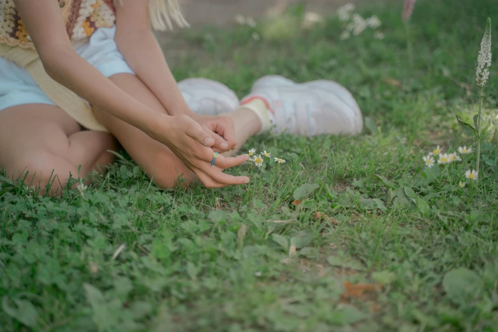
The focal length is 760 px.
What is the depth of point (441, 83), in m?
1.745
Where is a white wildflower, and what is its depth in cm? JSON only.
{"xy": [484, 57], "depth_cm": 123.1}
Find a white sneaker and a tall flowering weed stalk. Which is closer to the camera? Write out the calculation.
White sneaker: pixel (308, 107), depth ≈ 155.1 cm
Tall flowering weed stalk: pixel (481, 88), depth ≈ 126.8 cm
Depths: 126.8 < 155.1
Closer: tall flowering weed stalk
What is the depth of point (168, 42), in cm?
209.8
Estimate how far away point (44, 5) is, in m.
1.231
